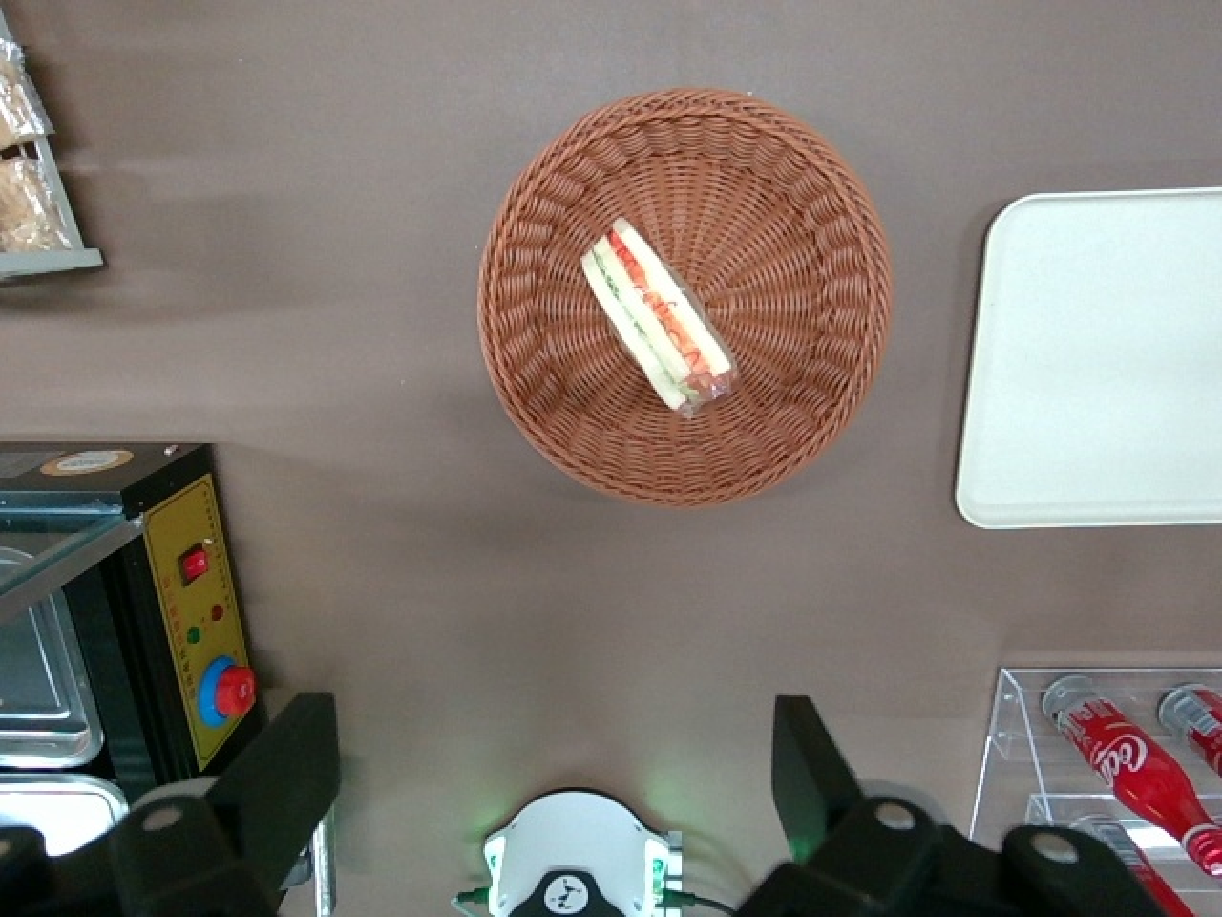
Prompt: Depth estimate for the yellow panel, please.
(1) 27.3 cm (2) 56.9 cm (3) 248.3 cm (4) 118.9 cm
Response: (2)

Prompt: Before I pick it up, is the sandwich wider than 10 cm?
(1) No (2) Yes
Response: (1)

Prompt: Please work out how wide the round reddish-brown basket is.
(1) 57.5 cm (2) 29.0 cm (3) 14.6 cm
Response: (2)

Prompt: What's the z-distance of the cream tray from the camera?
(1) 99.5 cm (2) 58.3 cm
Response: (2)

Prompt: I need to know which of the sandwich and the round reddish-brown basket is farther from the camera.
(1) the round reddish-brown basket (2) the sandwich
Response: (1)

